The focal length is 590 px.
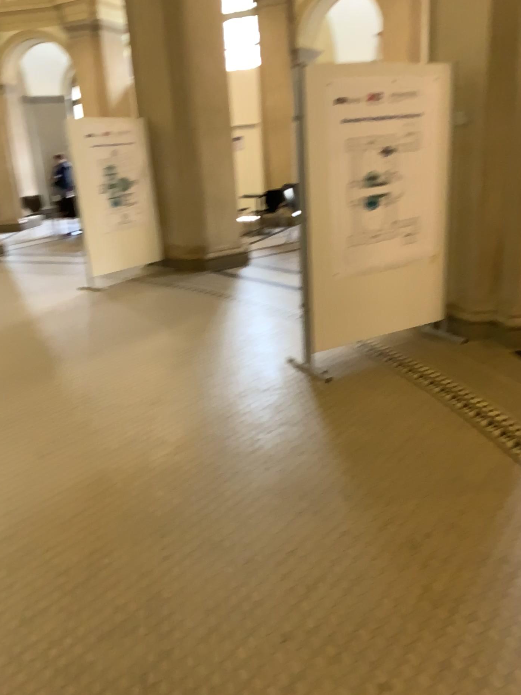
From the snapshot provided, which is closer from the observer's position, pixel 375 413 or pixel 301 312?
pixel 375 413

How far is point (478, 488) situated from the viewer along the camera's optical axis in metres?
2.64

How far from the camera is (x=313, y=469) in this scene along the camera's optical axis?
2886mm

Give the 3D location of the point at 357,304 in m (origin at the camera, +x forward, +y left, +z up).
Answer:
(4.17, -0.69, 0.31)

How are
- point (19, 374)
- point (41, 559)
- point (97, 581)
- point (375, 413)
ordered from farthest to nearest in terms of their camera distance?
point (19, 374) → point (375, 413) → point (41, 559) → point (97, 581)

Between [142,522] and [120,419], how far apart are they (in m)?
1.12

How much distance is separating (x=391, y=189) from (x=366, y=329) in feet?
3.24

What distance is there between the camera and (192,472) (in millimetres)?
2926

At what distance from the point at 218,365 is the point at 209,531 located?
1988mm

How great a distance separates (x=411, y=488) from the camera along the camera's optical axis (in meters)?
2.67

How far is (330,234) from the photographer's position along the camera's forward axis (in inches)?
152

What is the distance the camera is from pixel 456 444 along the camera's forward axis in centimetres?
304

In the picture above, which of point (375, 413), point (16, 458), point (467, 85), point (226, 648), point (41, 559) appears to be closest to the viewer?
point (226, 648)

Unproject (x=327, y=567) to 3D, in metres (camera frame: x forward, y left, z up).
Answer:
(2.21, -0.25, -0.82)

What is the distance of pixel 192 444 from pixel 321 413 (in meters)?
0.79

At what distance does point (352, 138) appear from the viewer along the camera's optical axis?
150 inches

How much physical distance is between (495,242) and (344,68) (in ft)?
5.38

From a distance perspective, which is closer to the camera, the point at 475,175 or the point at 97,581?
the point at 97,581

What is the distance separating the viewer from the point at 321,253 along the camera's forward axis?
3.86 meters

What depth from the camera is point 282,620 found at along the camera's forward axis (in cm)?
197

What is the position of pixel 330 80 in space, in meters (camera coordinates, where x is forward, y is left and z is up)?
(3.61, -0.43, 1.63)

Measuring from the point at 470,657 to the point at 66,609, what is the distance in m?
1.35

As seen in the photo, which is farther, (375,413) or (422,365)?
(422,365)
